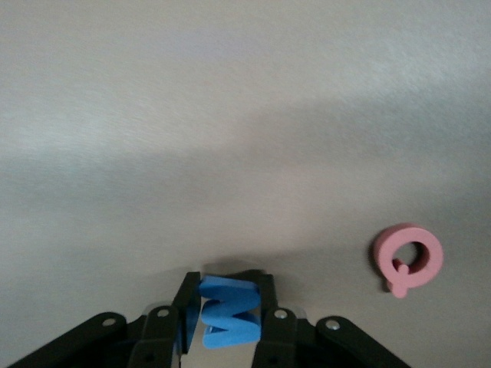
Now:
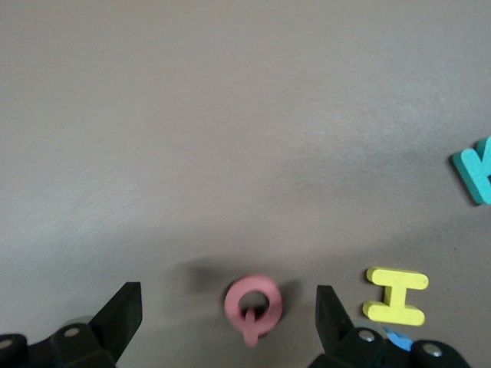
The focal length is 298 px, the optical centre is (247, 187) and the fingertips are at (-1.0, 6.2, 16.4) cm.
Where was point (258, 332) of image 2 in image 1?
[409, 285]
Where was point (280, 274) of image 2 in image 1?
[446, 227]
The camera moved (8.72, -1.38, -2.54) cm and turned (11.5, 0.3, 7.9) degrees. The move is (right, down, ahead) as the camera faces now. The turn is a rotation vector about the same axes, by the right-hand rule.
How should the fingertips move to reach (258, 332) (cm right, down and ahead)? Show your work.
Same point in image 1: (409, 285)
Lens distortion: small
Corrected for the turn = (409, 285) rotated by (-11.5, -0.3, -7.9) degrees = (438, 330)
Shift in x = 438 - 258 = 180 px
Pixels from centre = 438 - 247 = 191 px
Depth = (focal length · move right - pixels from centre · move ahead) / shift = (298 · 8.72 - 191 · (-2.54)) / 180 = (2598.56 - (-485.14)) / 180 = 3083.7 / 180 = 17.1 cm
Right of the camera = (x - centre x) · depth / focal length = (258 - 247) · 17.1 / 298 = 0.6 cm
Down from the camera = (y - centre y) · depth / focal length = (332 - 187) · 17.1 / 298 = 8.3 cm
Offset = (right, down, depth) - fingertips = (0.6, 8.3, 17.1) - (-1.0, 6.2, 16.4) = (1.6, 2.1, 0.7) cm
Is that point where the fingertips would close? no
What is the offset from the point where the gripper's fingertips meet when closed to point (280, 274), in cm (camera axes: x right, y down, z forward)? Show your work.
Same point in image 1: (446, 227)
Lens distortion: small
Corrected for the turn = (446, 227) rotated by (-11.5, -0.3, -7.9) degrees = (459, 261)
Shift in x = 459 - 280 = 179 px
Pixels from centre = 459 - 247 = 212 px
Depth = (focal length · move right - pixels from centre · move ahead) / shift = (298 · 8.72 - 212 · (-2.54)) / 179 = (2598.56 - (-538.48)) / 179 = 3137.04 / 179 = 17.5 cm
Right of the camera = (x - centre x) · depth / focal length = (280 - 247) · 17.5 / 298 = 1.9 cm
Down from the camera = (y - centre y) · depth / focal length = (274 - 187) · 17.5 / 298 = 5.1 cm
Offset = (right, down, depth) - fingertips = (1.9, 5.1, 17.5) - (-1.0, 6.2, 16.4) = (2.9, -1.1, 1.1) cm
Is that point where the fingertips would close? maybe
